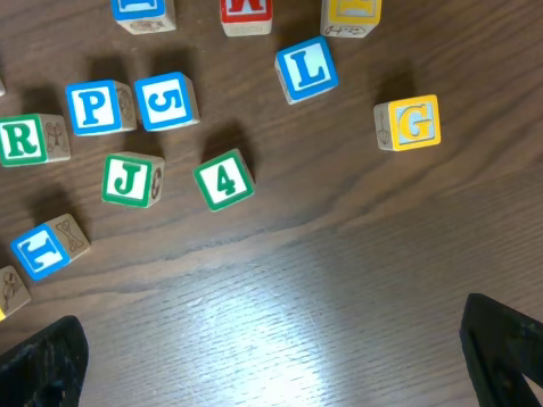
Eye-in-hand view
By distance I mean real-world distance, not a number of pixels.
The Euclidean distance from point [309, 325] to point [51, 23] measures 27.7 cm.
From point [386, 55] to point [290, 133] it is 8.2 cm.
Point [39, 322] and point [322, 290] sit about 21.6 cm from each other.
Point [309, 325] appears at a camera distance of 28.1 cm.
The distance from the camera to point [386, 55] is 24.7 cm.
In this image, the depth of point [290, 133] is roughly 25.4 cm.
